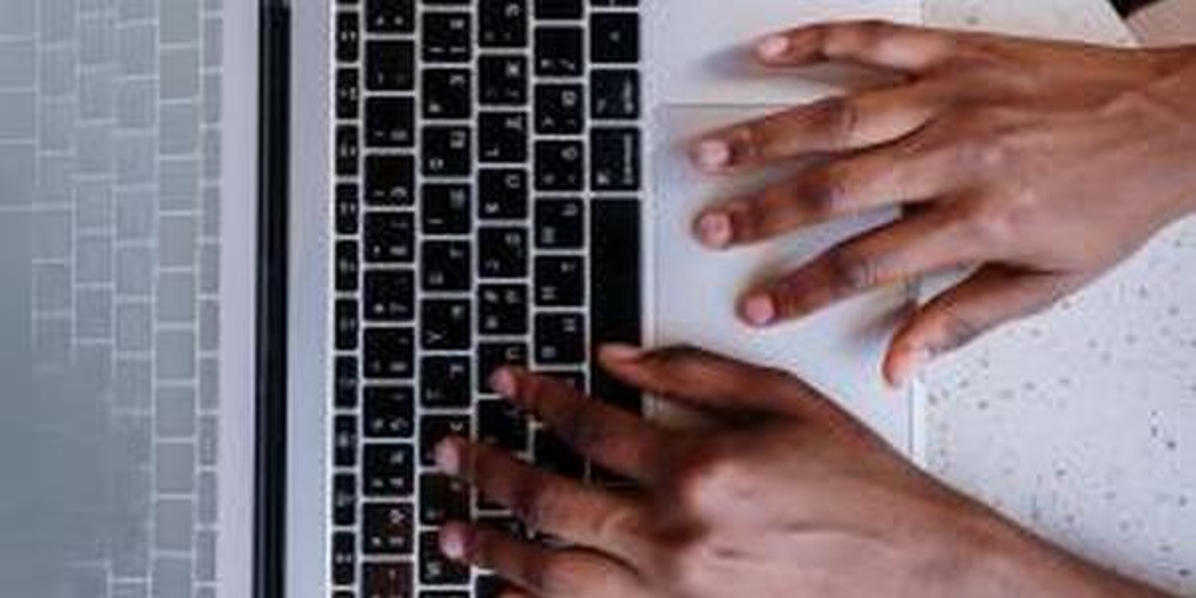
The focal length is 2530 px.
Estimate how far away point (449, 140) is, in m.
0.85
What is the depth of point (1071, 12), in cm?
86.6
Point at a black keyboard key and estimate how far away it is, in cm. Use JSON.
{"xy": [614, 292], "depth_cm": 84.7}
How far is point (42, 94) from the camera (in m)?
0.83
